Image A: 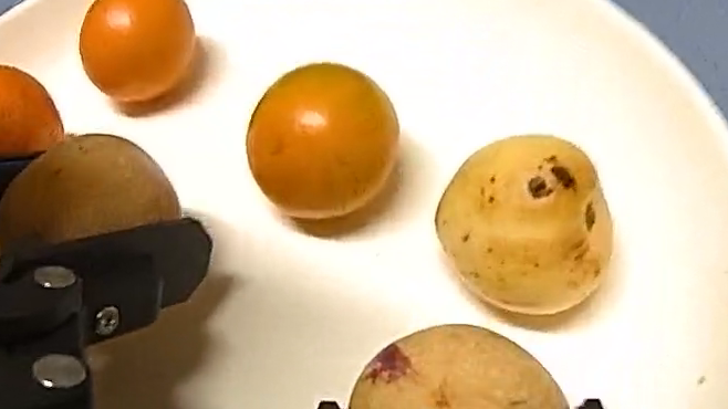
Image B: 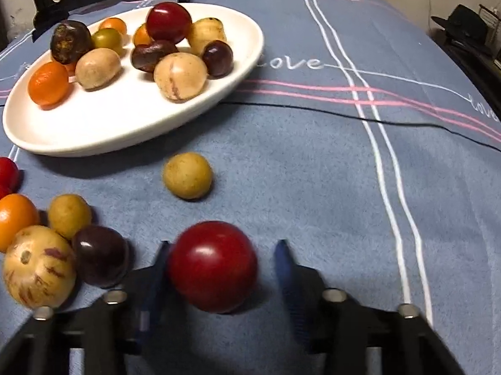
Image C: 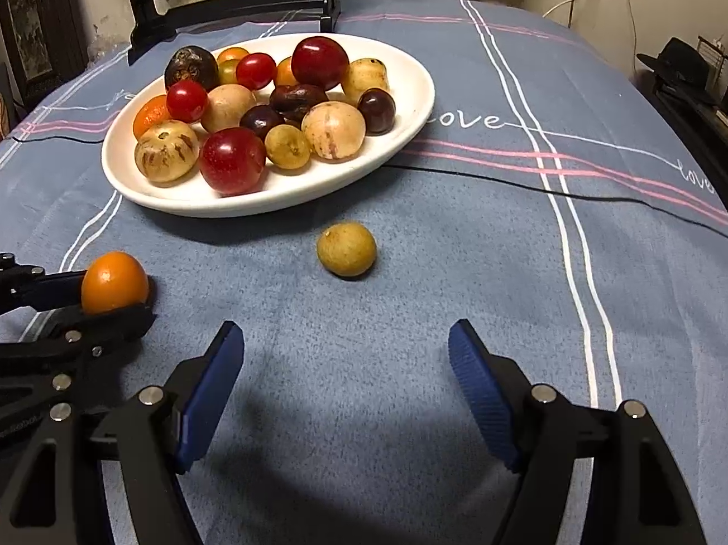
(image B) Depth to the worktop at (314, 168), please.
5.9 in
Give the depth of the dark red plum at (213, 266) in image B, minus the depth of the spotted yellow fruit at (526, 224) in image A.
-1.7 in
